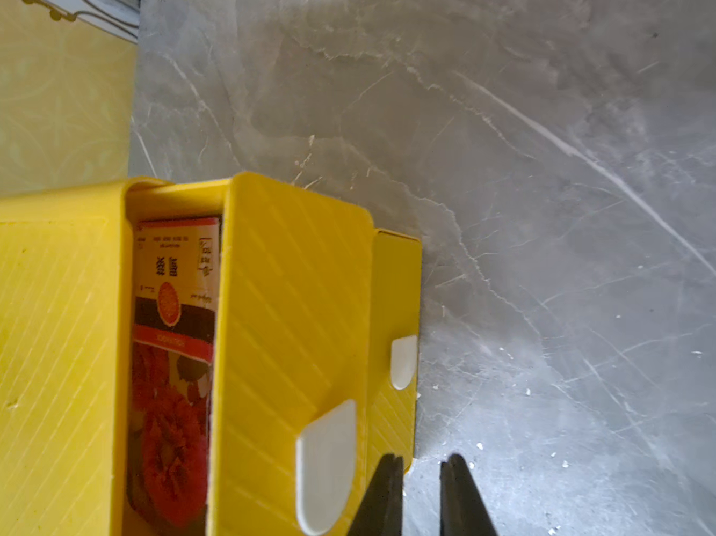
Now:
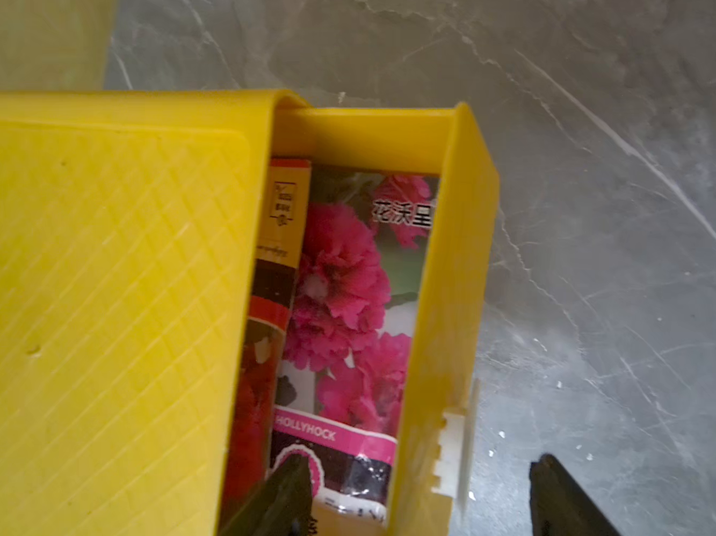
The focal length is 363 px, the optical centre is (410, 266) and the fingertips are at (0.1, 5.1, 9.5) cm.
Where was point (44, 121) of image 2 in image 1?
[10, 219]
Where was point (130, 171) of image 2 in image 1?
[58, 253]
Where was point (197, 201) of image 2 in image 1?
[95, 273]
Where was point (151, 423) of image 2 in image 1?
[79, 458]
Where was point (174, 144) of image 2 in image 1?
[80, 228]
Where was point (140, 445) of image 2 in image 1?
[74, 476]
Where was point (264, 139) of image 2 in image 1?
[117, 221]
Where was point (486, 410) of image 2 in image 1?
[463, 422]
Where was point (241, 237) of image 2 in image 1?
[115, 300]
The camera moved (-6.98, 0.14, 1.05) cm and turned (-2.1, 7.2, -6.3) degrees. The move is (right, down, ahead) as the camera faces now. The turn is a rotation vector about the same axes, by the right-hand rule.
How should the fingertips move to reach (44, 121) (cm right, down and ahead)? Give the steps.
Match in image 1: (10, 219)
Lens distortion: small
Without the rotation = (10, 219) rotated by (2.1, -7.2, 6.3) degrees = (-102, 142)
Parallax in x = -102 - 44 = -146 px
Pixels from centre = -102 - 410 = -512 px
Depth = (focal length * move right - pixels from centre * move ahead) / parallax = (363 * (-6.98) - (-512) * 1.05) / (-146) = (-2533.74 - (-537.6)) / (-146) = -1996.14 / (-146) = 13.7 cm
Right of the camera ≈ -13.9 cm
Down from the camera ≈ -5.1 cm
From the fingertips = (right, down, depth) - fingertips = (-13.9, -5.1, 13.7) - (0.1, 5.1, 9.5) = (-14.0, -10.2, 4.2) cm
If I closed now, would that point be between the fingertips? no
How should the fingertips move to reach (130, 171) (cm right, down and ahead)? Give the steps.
Match in image 1: (58, 253)
Lens distortion: small
Without the rotation = (58, 253) rotated by (2.1, -7.2, 6.3) degrees = (-40, 189)
Parallax in x = -40 - 130 = -170 px
Pixels from centre = -40 - 410 = -450 px
Depth = (focal length * move right - pixels from centre * move ahead) / parallax = (363 * (-6.98) - (-450) * 1.05) / (-170) = (-2533.74 - (-472.5)) / (-170) = -2061.24 / (-170) = 12.1 cm
Right of the camera ≈ -9.4 cm
Down from the camera ≈ -3.0 cm
From the fingertips = (right, down, depth) - fingertips = (-9.4, -3.0, 12.1) - (0.1, 5.1, 9.5) = (-9.5, -8.1, 2.6) cm
If I closed now, would that point be between the fingertips? no
